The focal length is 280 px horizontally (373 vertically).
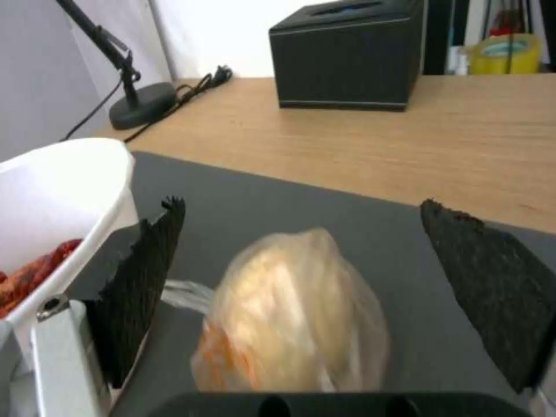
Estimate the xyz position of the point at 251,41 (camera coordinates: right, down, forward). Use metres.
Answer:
(-0.064, -0.278, 0.620)

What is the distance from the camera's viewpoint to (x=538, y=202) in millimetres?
223

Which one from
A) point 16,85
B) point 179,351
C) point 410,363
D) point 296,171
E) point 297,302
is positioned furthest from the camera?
point 16,85

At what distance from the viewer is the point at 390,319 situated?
0.186 metres

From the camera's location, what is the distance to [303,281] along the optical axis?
0.137 meters

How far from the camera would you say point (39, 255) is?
271 millimetres

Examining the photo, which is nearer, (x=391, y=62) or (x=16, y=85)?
(x=391, y=62)

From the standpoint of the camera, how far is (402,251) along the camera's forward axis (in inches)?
8.63

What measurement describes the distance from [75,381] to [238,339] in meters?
0.092

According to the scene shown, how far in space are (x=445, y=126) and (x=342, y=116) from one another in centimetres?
12.7

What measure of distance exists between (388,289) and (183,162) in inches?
12.13

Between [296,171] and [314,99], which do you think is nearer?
[296,171]

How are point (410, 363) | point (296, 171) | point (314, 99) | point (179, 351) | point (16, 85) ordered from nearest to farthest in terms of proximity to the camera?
1. point (410, 363)
2. point (179, 351)
3. point (296, 171)
4. point (314, 99)
5. point (16, 85)

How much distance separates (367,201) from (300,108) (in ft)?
0.731

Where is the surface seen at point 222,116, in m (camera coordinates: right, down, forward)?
(-0.102, -0.126, 0.501)

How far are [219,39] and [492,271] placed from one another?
0.692 m

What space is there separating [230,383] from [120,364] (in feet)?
0.275

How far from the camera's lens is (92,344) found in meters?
0.071

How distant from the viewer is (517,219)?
0.217 m

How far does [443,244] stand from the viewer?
109mm

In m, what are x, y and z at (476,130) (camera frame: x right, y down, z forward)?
(0.212, -0.066, 0.306)

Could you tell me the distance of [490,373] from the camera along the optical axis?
0.505ft
